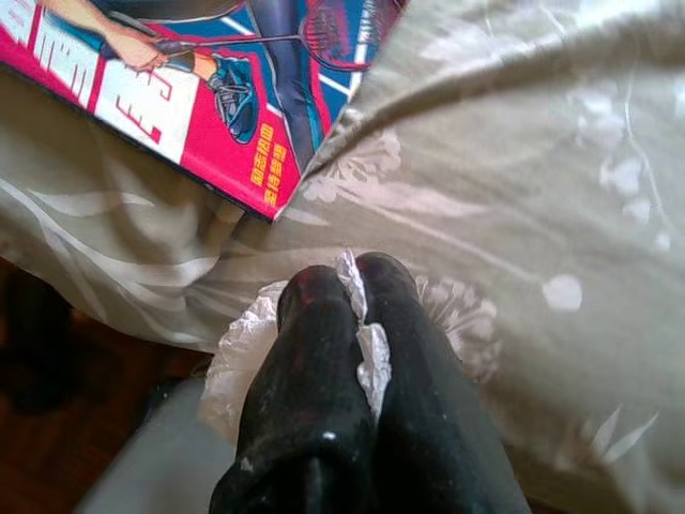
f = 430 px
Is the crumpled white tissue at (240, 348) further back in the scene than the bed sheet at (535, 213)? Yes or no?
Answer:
no
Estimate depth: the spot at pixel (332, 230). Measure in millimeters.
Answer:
about 233 mm
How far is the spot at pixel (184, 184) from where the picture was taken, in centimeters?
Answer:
about 21.7 cm
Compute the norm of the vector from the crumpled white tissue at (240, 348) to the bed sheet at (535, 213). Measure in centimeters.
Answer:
about 20.1 cm
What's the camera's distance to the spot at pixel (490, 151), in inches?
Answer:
about 9.6 in
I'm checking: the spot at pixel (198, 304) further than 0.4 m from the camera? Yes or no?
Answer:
no
